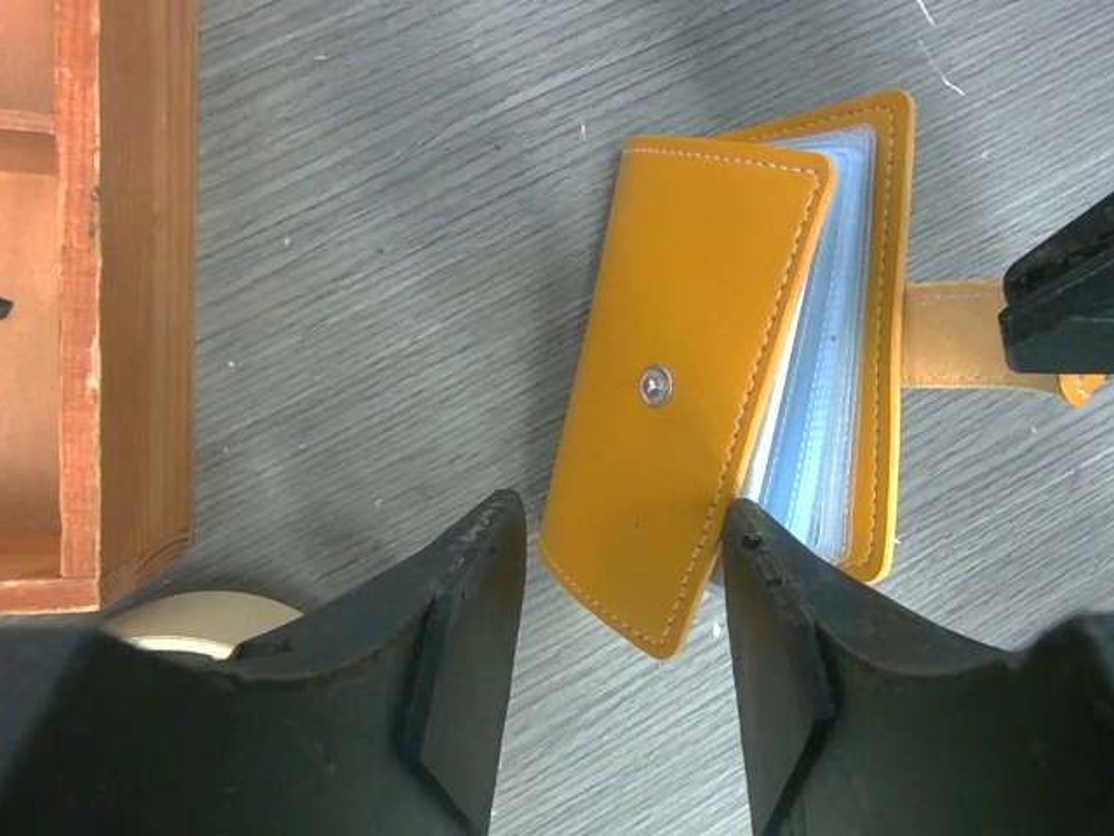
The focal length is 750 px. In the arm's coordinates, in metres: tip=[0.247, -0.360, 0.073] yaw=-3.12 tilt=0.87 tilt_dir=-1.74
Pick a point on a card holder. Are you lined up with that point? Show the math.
Card holder: pixel (744, 366)
Where the gripper would land if lowered vertically: (605, 502)
Gap right in the picture ~ 0.023 m
Gap up in the picture ~ 0.029 m
Picture right, in the arm's axes = (cos(yaw), sin(yaw)) = (cos(-3.12), sin(-3.12)) = (-1.000, -0.022)
Picture up, in the arm's axes = (-sin(yaw), cos(yaw)) = (0.022, -1.000)
Move = gap right * picture right + gap up * picture up = 0.023 * (-1.000, -0.022) + 0.029 * (0.022, -1.000) = (-0.022, -0.030) m
New position = tip + move = (0.247, -0.360) + (-0.022, -0.030) = (0.225, -0.390) m
Length of the move = sqrt((-0.022)**2 + (-0.030)**2) = 0.037 m
Lined up (within 0.02 m)? 0.037 >= 0.02, so no
